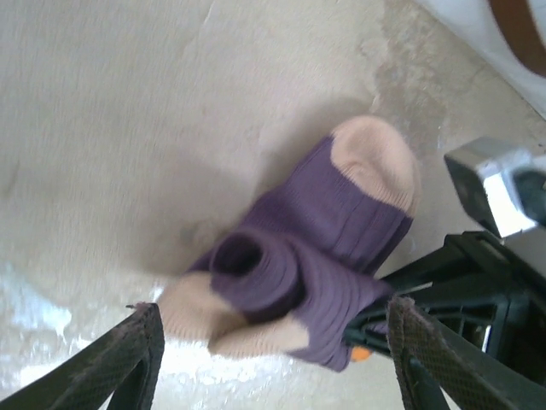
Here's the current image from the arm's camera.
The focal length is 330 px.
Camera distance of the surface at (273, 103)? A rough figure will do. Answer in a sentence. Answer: Its depth is about 179 mm.
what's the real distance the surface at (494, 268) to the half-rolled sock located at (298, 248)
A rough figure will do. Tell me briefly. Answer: 104 mm
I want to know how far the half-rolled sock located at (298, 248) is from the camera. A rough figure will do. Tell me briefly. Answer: Close to 147 mm.
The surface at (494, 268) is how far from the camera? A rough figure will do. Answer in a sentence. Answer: The camera is 167 mm from the surface at (494, 268).
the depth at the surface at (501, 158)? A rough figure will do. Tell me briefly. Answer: Roughly 150 mm from the viewpoint.
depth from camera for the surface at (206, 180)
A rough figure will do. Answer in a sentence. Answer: I'd estimate 165 mm.
